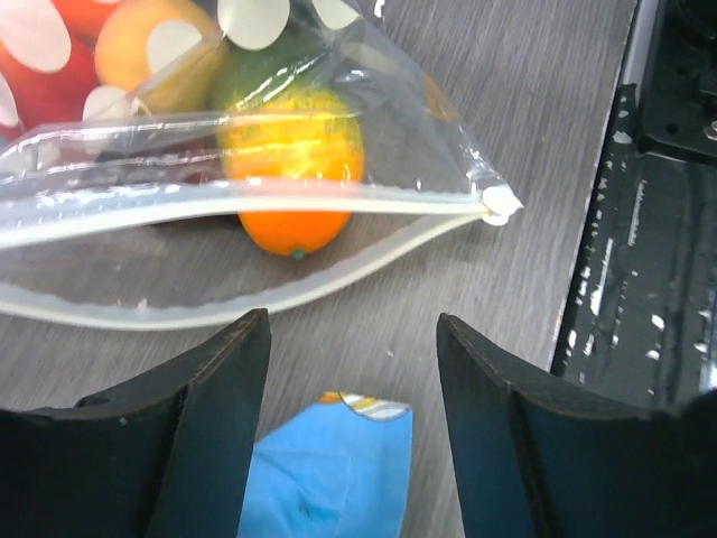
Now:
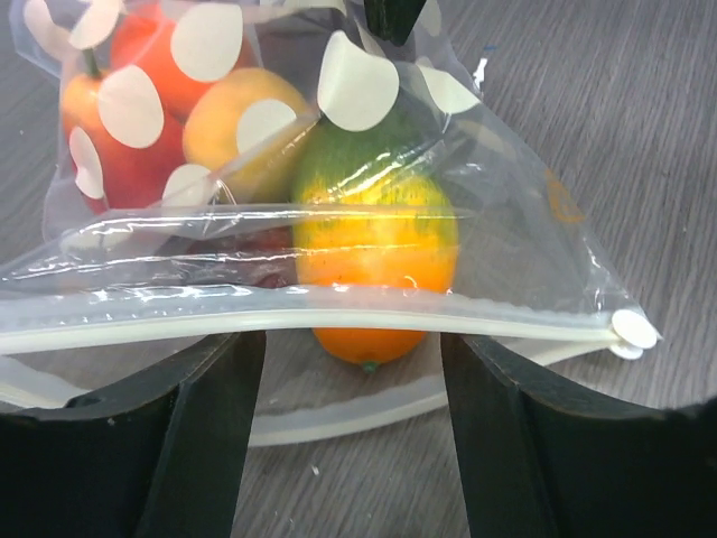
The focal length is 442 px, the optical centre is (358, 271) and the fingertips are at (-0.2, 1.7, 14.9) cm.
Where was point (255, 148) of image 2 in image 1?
[167, 68]
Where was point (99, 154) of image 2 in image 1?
[7, 79]
